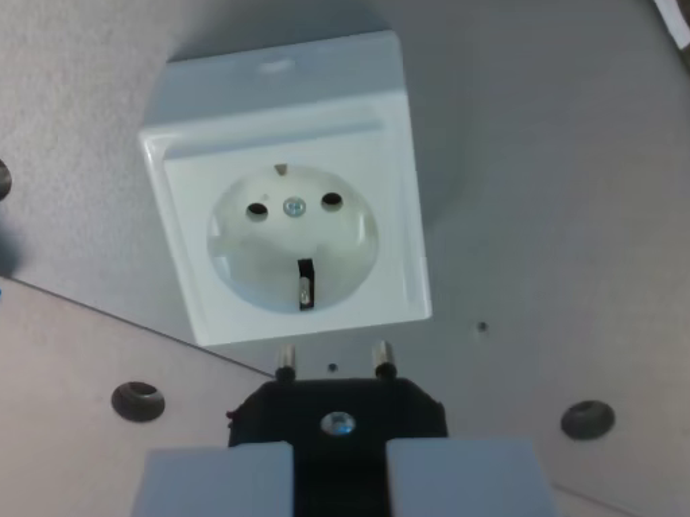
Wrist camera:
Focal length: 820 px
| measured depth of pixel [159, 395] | 0.279m |
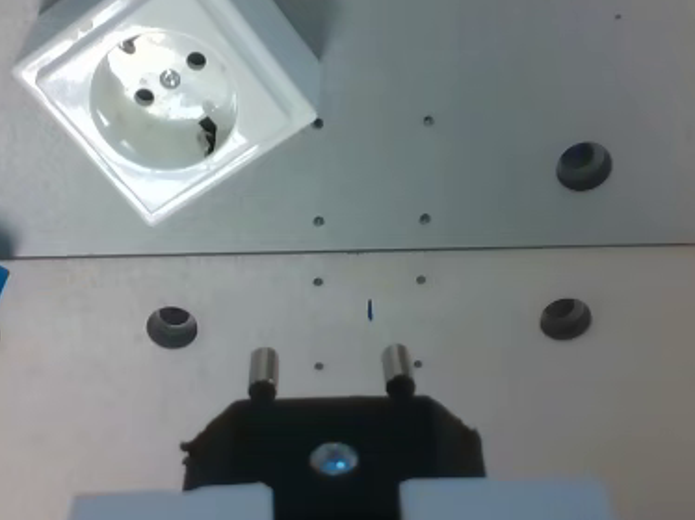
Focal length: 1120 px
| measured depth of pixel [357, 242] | 0.388m |
